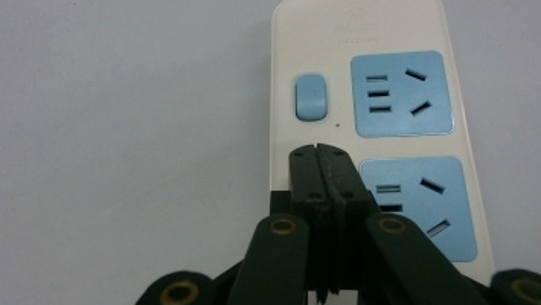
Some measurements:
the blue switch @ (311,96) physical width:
1 cm
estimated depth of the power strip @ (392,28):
13 cm
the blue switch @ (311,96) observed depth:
12 cm
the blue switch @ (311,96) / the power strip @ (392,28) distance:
4 cm
